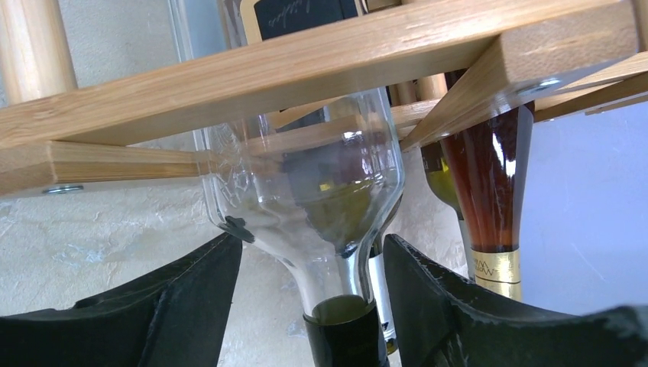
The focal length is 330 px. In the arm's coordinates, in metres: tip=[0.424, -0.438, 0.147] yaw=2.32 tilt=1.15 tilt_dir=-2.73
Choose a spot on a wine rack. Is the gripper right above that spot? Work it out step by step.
Wine rack: pixel (552, 53)
Spot straight below the gripper: (215, 242)
Error right in the picture: about -0.026 m (measured in the arm's xy plane; from this camera angle, the point appears right of the landing spot)
Error up in the picture: about 0.028 m
Picture right, in the arm's axes = (cos(yaw), sin(yaw)) = (cos(2.32), sin(2.32)) = (-0.681, 0.732)
Picture up, in the arm's axes = (-sin(yaw), cos(yaw)) = (-0.732, -0.681)
Move = error right * picture right + error up * picture up = -0.026 * (-0.681, 0.732) + 0.028 * (-0.732, -0.681) = (-0.003, -0.038) m
Target = tip + move = (0.424, -0.438) + (-0.003, -0.038) = (0.421, -0.476) m
Length of the move = sqrt((-0.003)^2 + (-0.038)^2) = 0.038 m
Lined up (within 0.02 m)? 0.038 >= 0.02, so no
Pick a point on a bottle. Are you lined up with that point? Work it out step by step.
Bottle: pixel (484, 151)
Spot straight below the gripper: (215, 242)
Error right in the picture: about 0.114 m
Error up in the picture: about 0.058 m
Picture right, in the arm's axes = (cos(yaw), sin(yaw)) = (cos(2.32), sin(2.32)) = (-0.681, 0.732)
Picture up, in the arm's axes = (-sin(yaw), cos(yaw)) = (-0.732, -0.681)
Move = error right * picture right + error up * picture up = 0.114 * (-0.681, 0.732) + 0.058 * (-0.732, -0.681) = (-0.120, 0.044) m
Target = tip + move = (0.424, -0.438) + (-0.120, 0.044) = (0.304, -0.394) m
Length of the move = sqrt((-0.120)^2 + 0.044^2) = 0.128 m
Lined up (within 0.02 m)? 0.128 >= 0.02, so no
